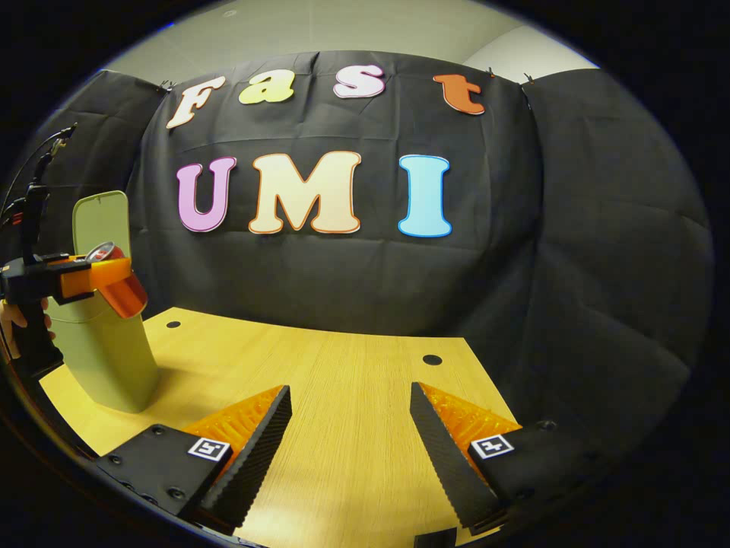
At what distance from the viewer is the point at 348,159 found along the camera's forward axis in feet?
2.242

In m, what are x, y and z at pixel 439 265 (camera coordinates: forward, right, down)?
(0.727, 0.222, -0.034)

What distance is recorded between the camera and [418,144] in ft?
2.193

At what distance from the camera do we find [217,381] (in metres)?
0.427

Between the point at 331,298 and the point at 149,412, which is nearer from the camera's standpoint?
the point at 149,412

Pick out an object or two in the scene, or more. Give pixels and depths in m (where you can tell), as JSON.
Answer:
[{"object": "green bin", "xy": [105, 354]}, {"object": "wooden table", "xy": [337, 373], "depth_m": 0.533}]

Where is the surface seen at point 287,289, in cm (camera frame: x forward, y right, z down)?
(76.9, -24.4, 5.3)

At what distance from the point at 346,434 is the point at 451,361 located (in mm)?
392

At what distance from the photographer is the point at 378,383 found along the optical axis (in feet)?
1.655

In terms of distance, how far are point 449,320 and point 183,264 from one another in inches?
38.68

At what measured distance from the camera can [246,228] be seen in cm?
73.3

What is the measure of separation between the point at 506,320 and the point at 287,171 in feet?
2.986

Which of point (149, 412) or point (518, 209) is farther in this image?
point (518, 209)

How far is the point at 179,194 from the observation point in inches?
27.64

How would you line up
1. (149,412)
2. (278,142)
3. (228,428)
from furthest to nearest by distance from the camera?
(278,142) → (149,412) → (228,428)

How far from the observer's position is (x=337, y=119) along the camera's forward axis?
665mm

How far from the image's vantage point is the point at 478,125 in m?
0.647

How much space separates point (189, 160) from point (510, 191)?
1.126 m
